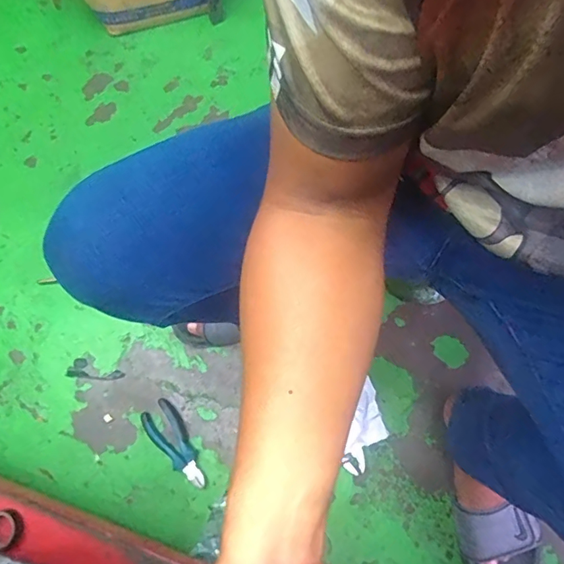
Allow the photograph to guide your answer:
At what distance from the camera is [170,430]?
79.7 centimetres

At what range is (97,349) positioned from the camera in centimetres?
85.6

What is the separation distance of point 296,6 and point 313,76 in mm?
33

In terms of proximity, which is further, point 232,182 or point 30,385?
point 30,385

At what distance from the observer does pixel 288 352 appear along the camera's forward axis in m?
0.31

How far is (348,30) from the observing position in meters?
0.22

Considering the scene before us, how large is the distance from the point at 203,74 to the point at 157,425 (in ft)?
2.34

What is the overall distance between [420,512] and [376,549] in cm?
8.6

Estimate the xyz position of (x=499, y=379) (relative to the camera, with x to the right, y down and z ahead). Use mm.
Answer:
(347, 155, 762)

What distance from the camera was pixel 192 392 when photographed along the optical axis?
817 millimetres

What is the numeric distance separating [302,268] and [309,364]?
63mm

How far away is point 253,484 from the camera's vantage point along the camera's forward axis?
0.30 m

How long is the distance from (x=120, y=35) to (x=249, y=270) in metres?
0.95

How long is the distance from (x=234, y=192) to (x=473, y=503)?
55.5cm

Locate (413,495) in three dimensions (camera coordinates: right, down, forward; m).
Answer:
(0.204, 0.331, 0.740)

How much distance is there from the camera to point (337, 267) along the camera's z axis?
0.32m

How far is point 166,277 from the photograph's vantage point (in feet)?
1.35

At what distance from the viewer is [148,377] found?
83.0cm

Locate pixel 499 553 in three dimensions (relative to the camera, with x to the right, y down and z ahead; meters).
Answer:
(0.305, 0.381, 0.670)

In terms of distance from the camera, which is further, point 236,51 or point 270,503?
point 236,51

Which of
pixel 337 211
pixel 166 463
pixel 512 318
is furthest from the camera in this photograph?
pixel 166 463

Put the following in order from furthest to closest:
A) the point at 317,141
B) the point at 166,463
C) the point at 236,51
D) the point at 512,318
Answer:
the point at 236,51
the point at 166,463
the point at 512,318
the point at 317,141

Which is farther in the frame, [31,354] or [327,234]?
[31,354]
